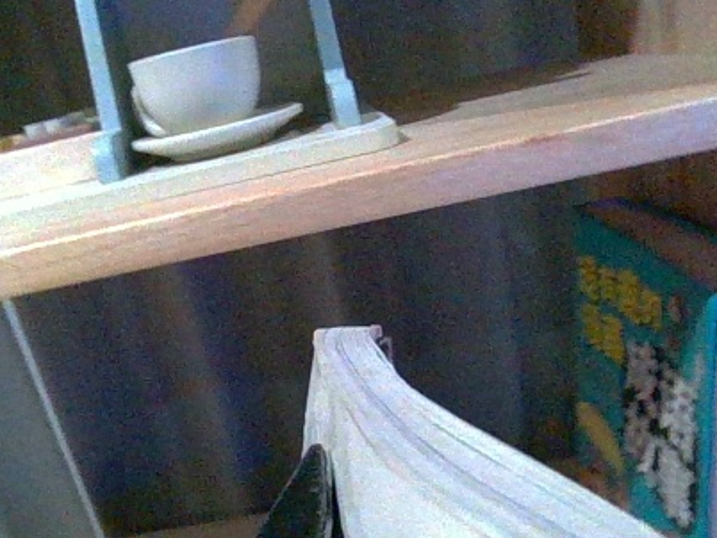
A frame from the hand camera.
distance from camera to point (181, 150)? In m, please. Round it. Around 0.30m.
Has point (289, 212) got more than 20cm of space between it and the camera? Yep.
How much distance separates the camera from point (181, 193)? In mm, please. 279mm from the camera.
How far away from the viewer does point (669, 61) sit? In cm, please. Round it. Close to 38cm.
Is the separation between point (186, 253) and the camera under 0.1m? Nope.
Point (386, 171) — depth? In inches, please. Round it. It's roughly 10in from the lens.
